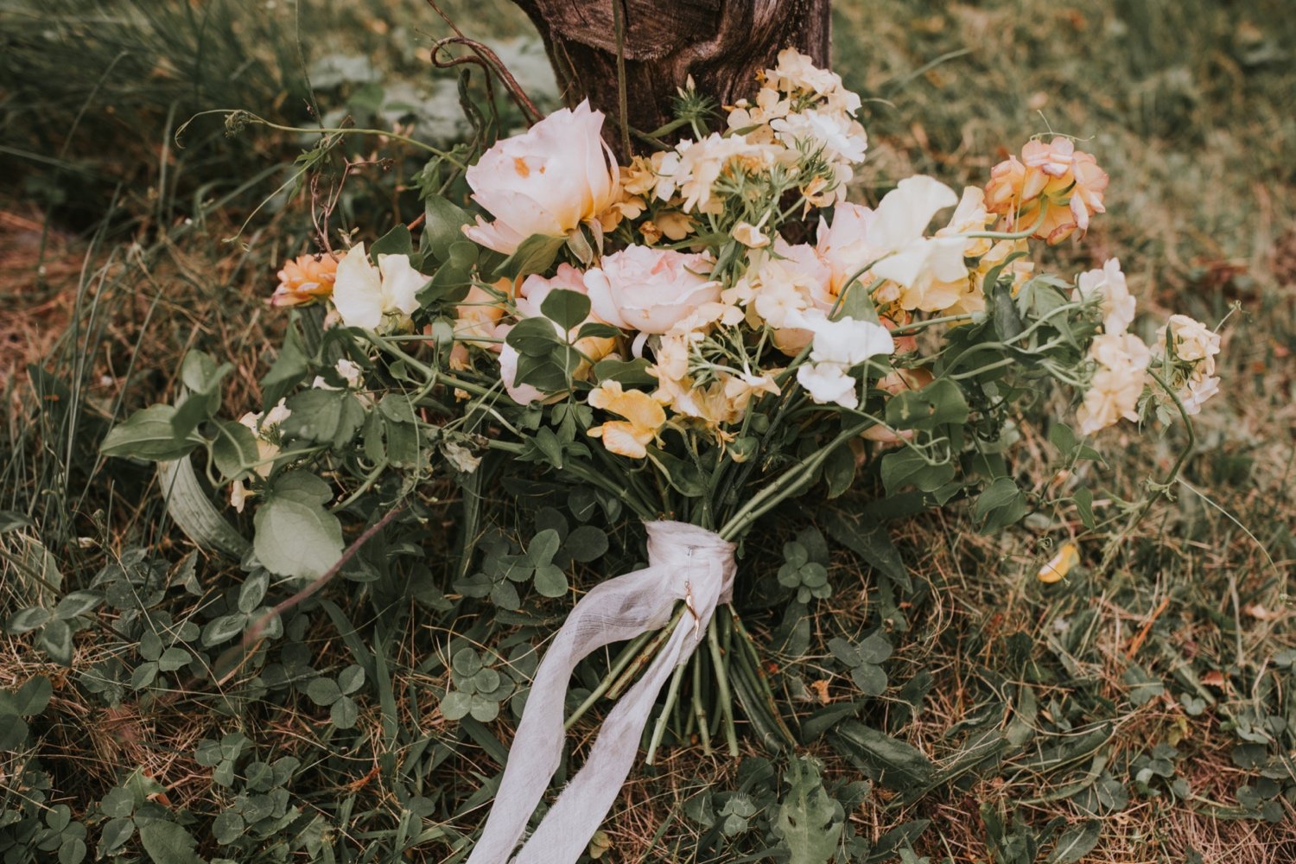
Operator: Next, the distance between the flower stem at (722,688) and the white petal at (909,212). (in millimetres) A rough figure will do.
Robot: 258
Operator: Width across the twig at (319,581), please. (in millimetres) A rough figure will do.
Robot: 4
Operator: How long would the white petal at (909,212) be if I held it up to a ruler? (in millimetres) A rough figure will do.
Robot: 41
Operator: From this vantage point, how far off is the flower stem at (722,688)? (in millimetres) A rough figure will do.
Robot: 732
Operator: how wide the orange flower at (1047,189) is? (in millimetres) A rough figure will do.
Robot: 56
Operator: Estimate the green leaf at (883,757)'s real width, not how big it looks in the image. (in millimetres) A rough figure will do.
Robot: 23
